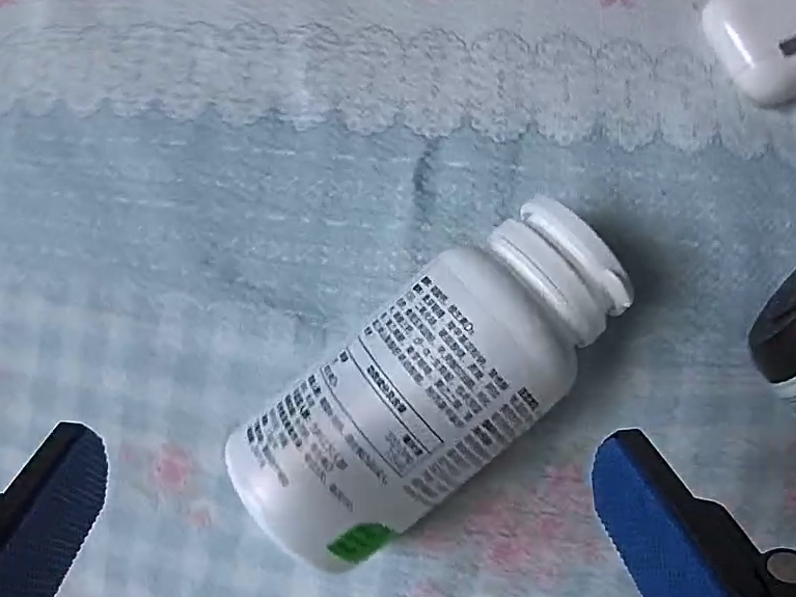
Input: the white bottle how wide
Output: approx. 0.04 m
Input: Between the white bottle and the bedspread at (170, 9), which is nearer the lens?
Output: the white bottle
